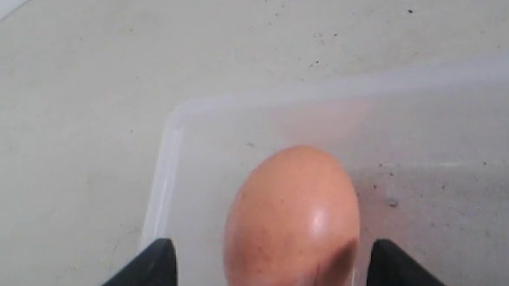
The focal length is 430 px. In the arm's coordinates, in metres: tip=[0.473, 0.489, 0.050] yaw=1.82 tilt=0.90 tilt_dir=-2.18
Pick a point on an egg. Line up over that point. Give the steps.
Egg: pixel (290, 237)
Going straight down, the gripper lands at: (274, 269)
Error right in the picture ≈ 0.005 m
Error up in the picture ≈ 0.009 m
Picture right, in the arm's axes = (cos(yaw), sin(yaw)) = (cos(1.82), sin(1.82)) = (-0.247, 0.969)
Picture up, in the arm's axes = (-sin(yaw), cos(yaw)) = (-0.969, -0.247)
Move = error right × picture right + error up × picture up = 0.005 × (-0.247, 0.969) + 0.009 × (-0.969, -0.247) = (-0.010, 0.003) m
Target = tip + move = (0.473, 0.489) + (-0.010, 0.003) = (0.463, 0.492) m
Length of the move = √((-0.010)² + 0.003²) = 0.010 m
Lined up before moving (within 0.02 m)? 0.010 < 0.02, so yes
